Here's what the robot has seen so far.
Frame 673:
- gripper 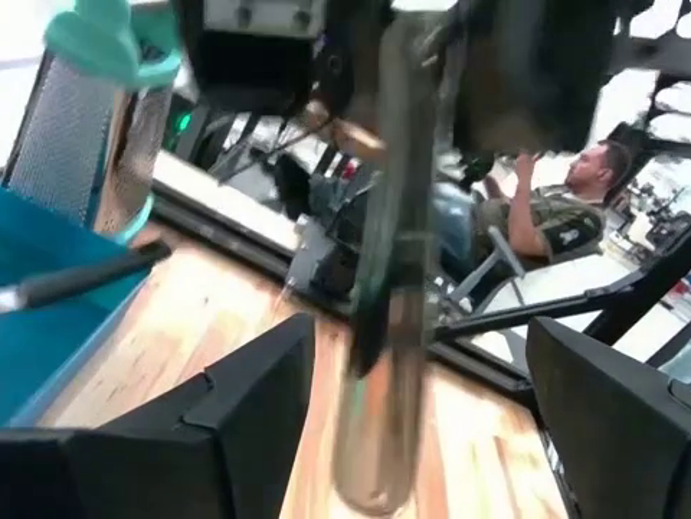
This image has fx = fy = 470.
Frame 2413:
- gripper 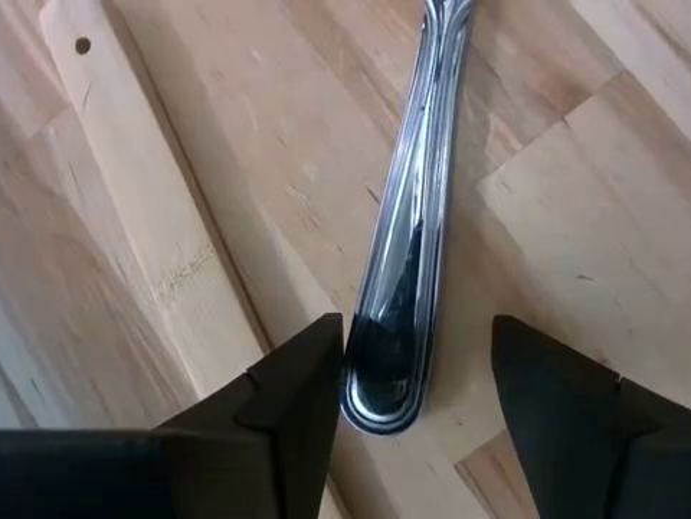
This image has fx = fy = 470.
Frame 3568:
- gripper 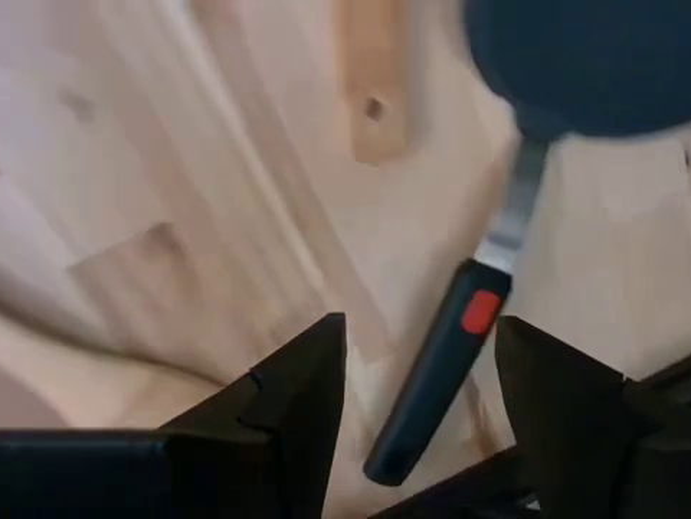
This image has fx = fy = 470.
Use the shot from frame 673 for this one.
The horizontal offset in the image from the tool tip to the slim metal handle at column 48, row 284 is 26 cm to the left.
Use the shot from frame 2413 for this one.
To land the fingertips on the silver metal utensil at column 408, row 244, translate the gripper 1 cm to the left, 3 cm up and 1 cm back.
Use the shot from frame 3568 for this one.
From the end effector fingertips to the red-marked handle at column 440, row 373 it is 10 cm.
